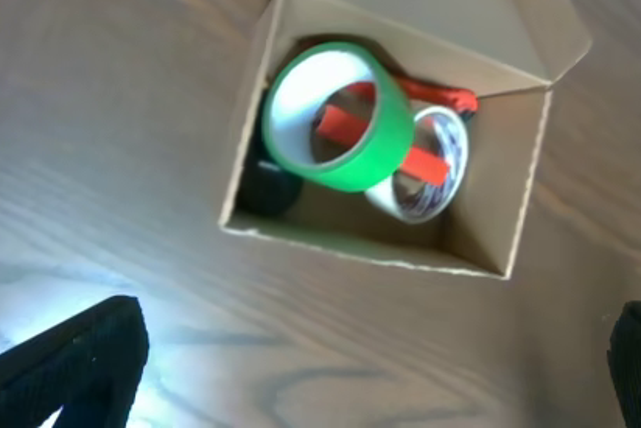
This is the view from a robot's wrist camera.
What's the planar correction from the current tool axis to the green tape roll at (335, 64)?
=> 1.1 in to the left / 1.0 in down
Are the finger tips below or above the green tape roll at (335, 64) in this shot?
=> below
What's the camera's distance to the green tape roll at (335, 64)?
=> 13.3 in
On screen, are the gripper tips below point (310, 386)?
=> no
